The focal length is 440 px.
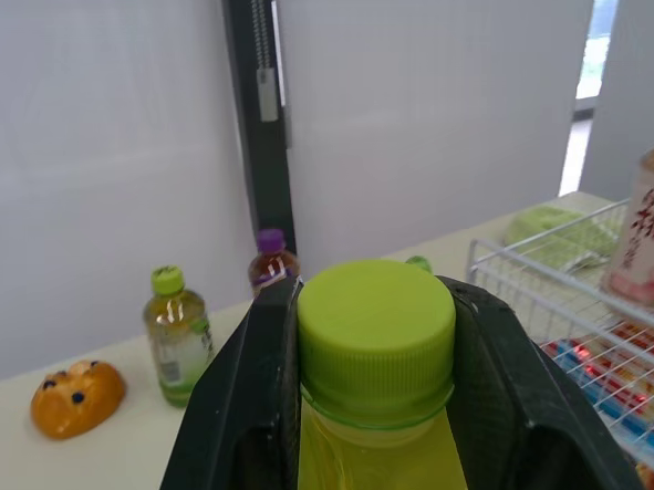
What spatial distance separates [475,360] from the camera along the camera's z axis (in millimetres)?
72

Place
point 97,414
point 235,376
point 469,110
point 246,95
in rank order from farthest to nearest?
1. point 469,110
2. point 246,95
3. point 97,414
4. point 235,376

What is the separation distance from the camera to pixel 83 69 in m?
0.550

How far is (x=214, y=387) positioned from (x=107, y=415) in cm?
47.4

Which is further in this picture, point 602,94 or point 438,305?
point 602,94

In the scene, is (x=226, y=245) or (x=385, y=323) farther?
(x=226, y=245)

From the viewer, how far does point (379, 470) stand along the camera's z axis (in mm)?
87

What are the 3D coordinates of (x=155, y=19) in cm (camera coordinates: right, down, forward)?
(-22.4, -29.5, 56.8)

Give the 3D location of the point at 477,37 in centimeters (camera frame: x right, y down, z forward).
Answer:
(27.3, -37.7, 78.5)

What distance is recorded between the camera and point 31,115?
0.540 metres

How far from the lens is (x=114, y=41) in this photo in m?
0.557

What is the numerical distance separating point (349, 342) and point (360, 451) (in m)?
0.026

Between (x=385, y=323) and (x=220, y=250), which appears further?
(x=220, y=250)

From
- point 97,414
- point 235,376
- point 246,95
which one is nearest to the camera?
point 235,376

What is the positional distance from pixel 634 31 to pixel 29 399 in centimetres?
119.5

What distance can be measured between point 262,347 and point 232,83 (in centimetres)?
63.2

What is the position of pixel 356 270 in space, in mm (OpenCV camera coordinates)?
(6, 5, 94)

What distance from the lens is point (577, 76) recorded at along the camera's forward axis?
928 mm

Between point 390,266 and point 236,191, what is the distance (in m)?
0.642

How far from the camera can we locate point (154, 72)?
593 millimetres

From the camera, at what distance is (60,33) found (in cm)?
52.5

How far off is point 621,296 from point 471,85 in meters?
0.633

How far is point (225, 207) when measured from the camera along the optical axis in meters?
0.708
